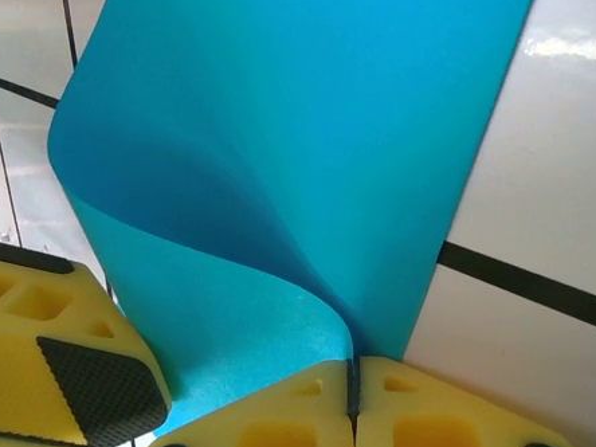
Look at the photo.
How far away does the spot at (192, 235) sit from the point where this was shot?
Options: 11.5 cm | 2.7 cm | 1.3 cm | 5.5 cm
Answer: 11.5 cm
How far away does the spot at (301, 399) sit from the point where this was shot?
Options: 7.7 cm | 11.2 cm
Answer: 7.7 cm
How far away does the spot at (521, 329) sit from the point where this was shot?
Options: 6.9 cm | 3.6 cm
Answer: 6.9 cm
